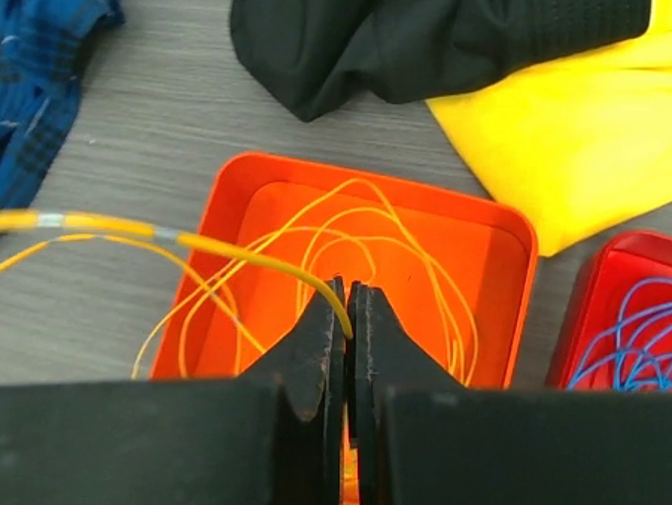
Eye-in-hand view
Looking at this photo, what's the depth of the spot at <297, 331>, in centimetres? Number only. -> 10.8
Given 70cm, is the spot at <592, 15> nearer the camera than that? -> Yes.
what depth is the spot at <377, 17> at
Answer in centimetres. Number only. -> 31.0
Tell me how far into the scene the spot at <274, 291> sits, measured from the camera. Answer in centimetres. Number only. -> 37.1
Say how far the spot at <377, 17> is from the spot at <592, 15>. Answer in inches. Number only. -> 4.3
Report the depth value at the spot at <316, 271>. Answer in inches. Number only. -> 14.5
